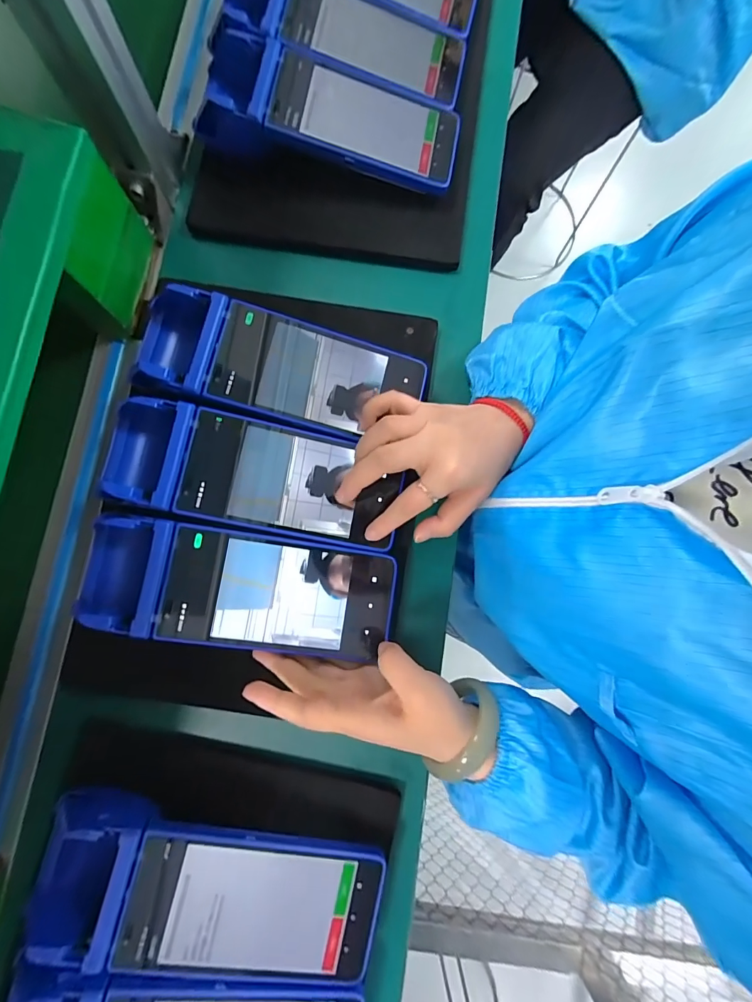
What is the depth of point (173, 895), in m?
0.24
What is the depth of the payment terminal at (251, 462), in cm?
31.2
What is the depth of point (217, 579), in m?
0.28
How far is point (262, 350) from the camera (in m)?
0.30
